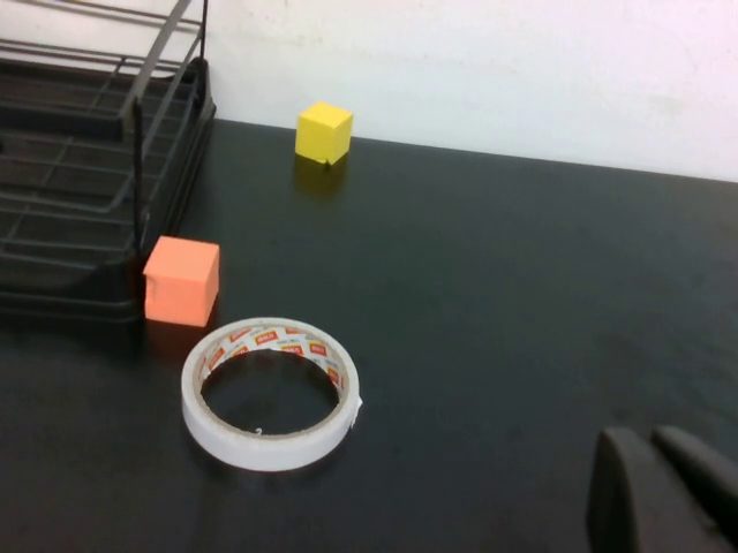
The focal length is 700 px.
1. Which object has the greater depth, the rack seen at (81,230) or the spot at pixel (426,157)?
the spot at pixel (426,157)
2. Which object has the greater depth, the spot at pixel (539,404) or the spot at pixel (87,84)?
the spot at pixel (87,84)
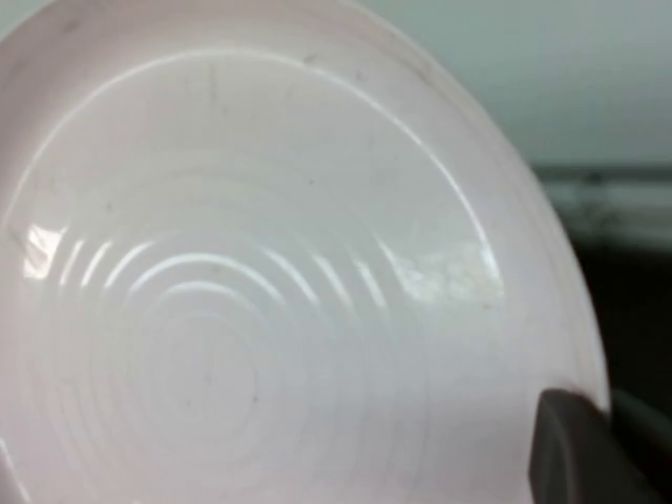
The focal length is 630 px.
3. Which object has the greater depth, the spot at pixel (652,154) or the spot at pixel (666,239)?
the spot at pixel (666,239)
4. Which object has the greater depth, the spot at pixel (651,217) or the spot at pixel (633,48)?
the spot at pixel (651,217)
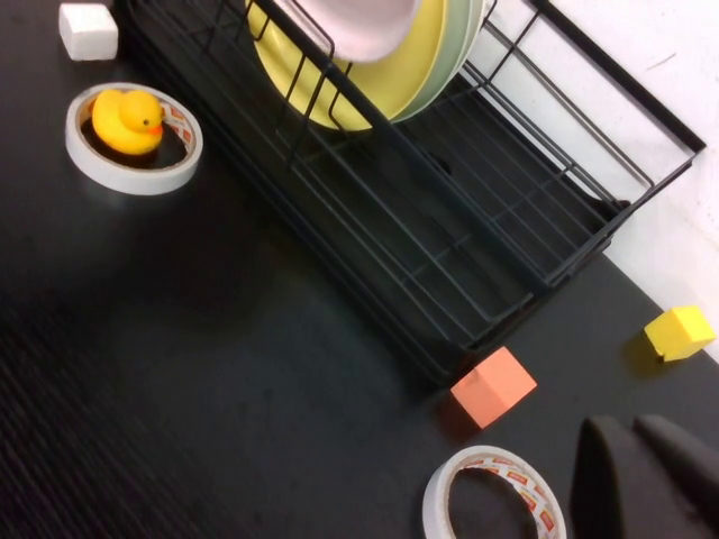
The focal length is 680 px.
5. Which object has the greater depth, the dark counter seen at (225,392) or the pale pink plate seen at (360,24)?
the pale pink plate
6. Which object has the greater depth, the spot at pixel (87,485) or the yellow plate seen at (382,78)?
the yellow plate seen at (382,78)
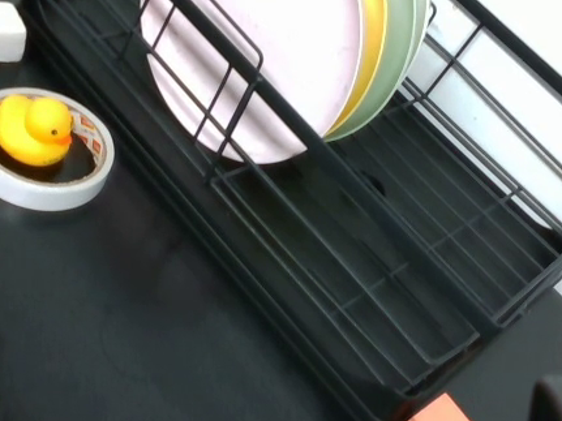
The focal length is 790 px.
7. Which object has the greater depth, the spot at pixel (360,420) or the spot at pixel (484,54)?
the spot at pixel (484,54)
